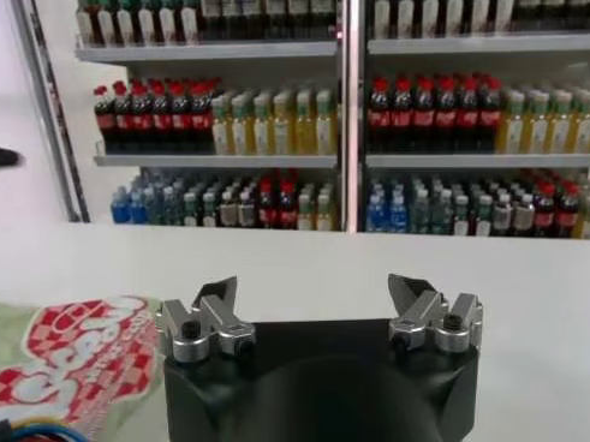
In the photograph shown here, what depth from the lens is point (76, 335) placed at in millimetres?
393

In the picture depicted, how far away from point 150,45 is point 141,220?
62.8 centimetres

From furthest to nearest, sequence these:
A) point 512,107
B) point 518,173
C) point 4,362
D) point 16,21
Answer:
point 16,21, point 518,173, point 512,107, point 4,362

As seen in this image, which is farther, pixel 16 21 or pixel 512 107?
pixel 16 21

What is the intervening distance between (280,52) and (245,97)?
20.7cm

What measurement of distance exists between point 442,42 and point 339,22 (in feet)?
1.061

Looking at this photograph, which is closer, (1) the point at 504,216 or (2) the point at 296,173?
(1) the point at 504,216

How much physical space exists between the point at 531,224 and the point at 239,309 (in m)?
1.245

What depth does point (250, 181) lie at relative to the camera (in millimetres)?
1651

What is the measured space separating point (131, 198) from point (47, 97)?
106.3cm

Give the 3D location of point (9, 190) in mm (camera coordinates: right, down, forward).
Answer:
(-1613, -172, 2361)

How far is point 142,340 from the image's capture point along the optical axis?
379 mm

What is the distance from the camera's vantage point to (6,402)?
32.3 cm

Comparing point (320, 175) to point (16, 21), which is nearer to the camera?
point (320, 175)

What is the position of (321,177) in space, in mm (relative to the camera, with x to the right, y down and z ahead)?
(110, -177, 1619)

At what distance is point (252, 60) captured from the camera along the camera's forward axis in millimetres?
1601

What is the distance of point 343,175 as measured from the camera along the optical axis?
4.219 feet

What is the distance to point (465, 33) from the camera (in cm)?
122.2

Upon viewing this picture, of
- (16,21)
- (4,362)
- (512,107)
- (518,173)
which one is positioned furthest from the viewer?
(16,21)

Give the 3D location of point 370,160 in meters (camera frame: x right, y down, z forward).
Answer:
(0.253, -0.201, 1.316)

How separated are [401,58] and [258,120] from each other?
58.1 centimetres

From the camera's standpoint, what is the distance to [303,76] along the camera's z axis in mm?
1610

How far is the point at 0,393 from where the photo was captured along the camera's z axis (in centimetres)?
33.2
